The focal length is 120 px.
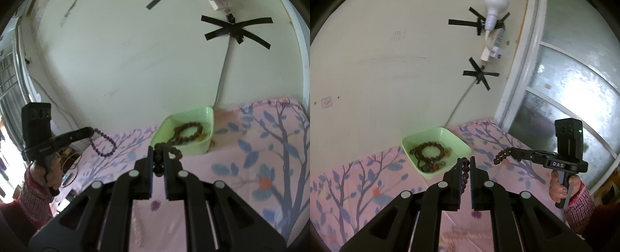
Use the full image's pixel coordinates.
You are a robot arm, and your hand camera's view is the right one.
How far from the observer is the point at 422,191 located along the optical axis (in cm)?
26.3

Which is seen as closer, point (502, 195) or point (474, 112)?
point (502, 195)

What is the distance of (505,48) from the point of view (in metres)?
0.435

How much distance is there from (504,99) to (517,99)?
0.078 m

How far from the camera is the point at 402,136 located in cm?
35.0

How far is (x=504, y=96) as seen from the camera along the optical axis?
63.9cm

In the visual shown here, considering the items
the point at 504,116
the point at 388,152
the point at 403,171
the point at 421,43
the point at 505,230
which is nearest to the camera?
the point at 505,230

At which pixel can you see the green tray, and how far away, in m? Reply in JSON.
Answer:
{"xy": [434, 133], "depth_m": 0.423}

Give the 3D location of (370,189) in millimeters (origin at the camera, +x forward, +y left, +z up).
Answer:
(211, 249, -152)

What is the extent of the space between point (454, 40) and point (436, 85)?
154 mm

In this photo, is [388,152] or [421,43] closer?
[421,43]

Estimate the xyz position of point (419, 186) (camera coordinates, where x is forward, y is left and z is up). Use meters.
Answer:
(0.272, 0.121, -0.143)

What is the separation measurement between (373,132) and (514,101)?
0.666 meters

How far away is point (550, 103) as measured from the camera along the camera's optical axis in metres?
0.472

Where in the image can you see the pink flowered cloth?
(368, 186)

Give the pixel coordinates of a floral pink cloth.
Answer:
[358,175]

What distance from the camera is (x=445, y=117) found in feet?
1.428

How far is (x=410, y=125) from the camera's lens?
34.9cm

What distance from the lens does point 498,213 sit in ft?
0.175

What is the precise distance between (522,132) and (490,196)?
664 mm
